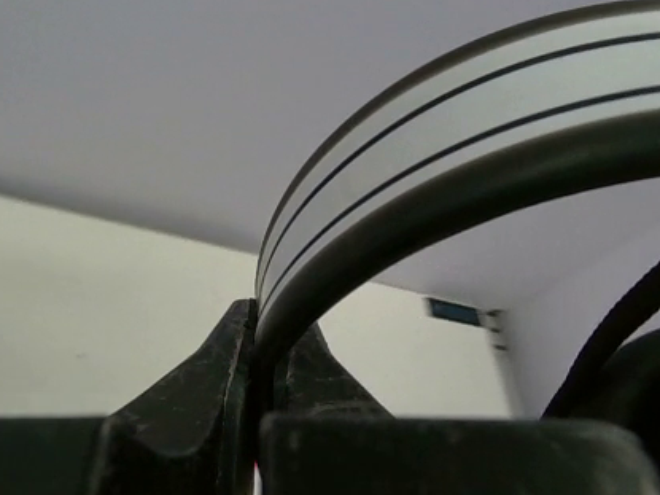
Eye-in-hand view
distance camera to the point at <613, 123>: 0.080 m
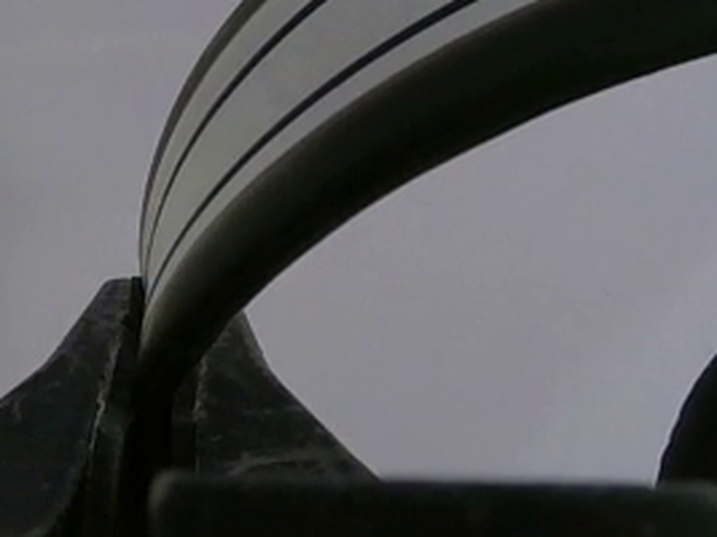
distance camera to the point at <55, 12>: 0.797 m
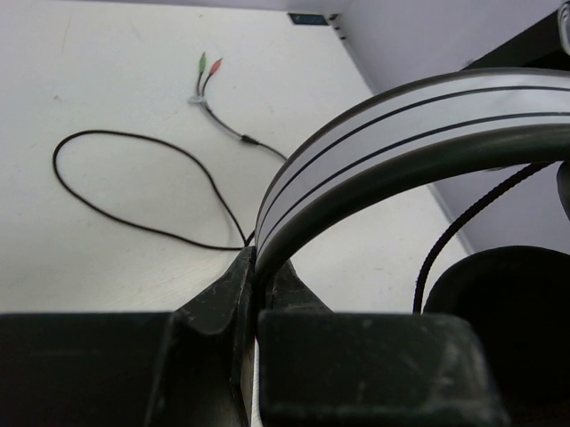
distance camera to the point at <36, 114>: 0.430 m
